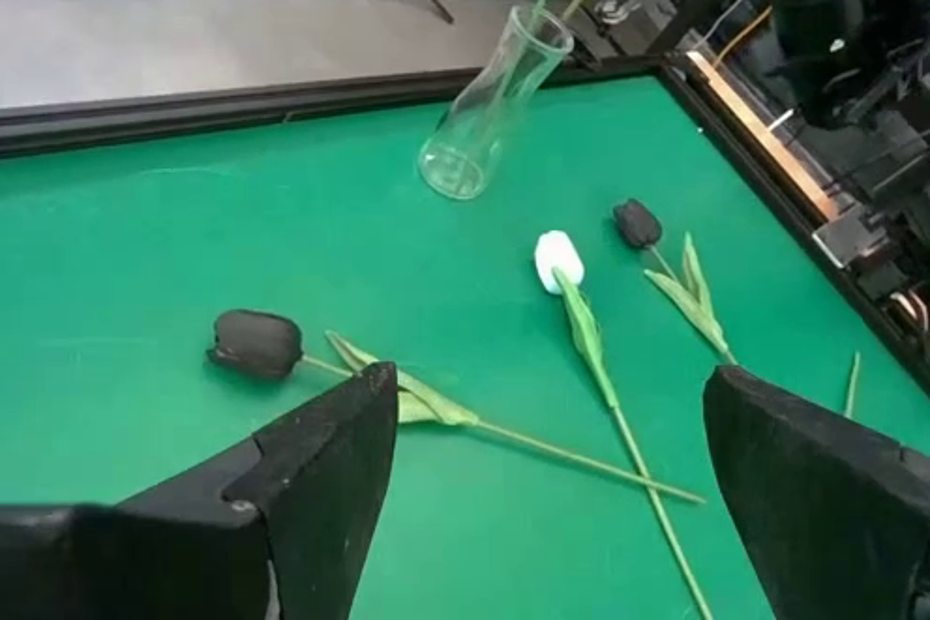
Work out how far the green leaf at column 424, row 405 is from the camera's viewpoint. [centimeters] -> 36.5 cm
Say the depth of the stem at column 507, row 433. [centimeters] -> 39.2 cm
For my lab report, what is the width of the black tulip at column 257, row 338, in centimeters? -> 4.5 cm
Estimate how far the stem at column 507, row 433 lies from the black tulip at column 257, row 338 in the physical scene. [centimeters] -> 16.7 cm
